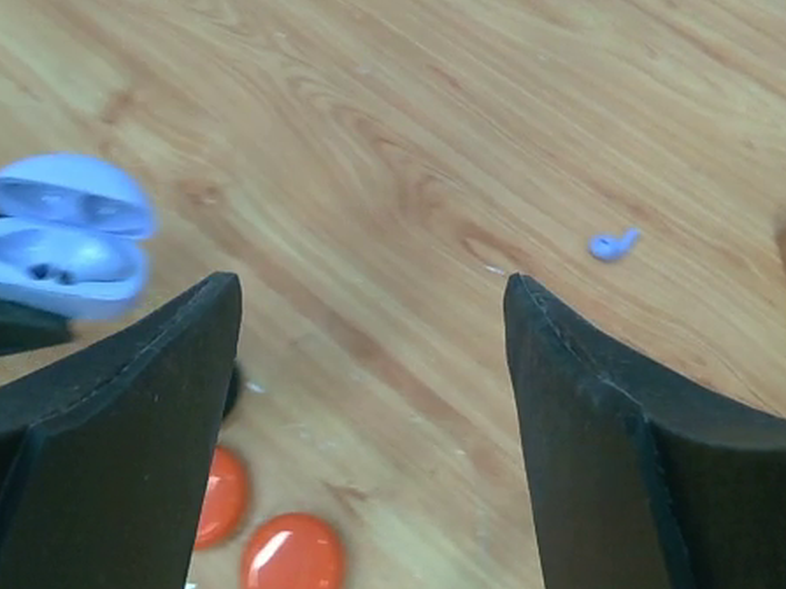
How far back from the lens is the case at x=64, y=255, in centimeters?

19.8

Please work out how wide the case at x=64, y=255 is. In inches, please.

1.7

